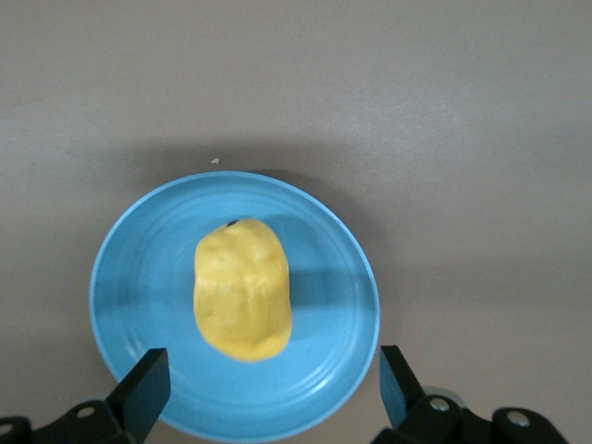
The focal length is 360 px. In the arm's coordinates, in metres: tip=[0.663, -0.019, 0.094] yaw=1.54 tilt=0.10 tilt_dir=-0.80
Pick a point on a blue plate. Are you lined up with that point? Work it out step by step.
Blue plate: pixel (332, 305)
Going straight down, the gripper lands at: (286, 301)
Offset right in the picture ≈ 0.029 m
Offset up in the picture ≈ -0.015 m
Picture right, in the arm's axes = (cos(yaw), sin(yaw)) = (cos(1.54), sin(1.54)) = (0.031, 1.000)
Picture up, in the arm's axes = (-sin(yaw), cos(yaw)) = (-1.000, 0.031)
Move = offset right × picture right + offset up × picture up = 0.029 × (0.031, 1.000) + (-0.015) × (-1.000, 0.031) = (0.016, 0.029) m
Goal = tip + move = (0.663, -0.019) + (0.016, 0.029) = (0.679, 0.010) m
Distance to move = √(0.016² + 0.029²) = 0.033 m
Lined up (within 0.02 m)? 0.033 ≥ 0.02, so no
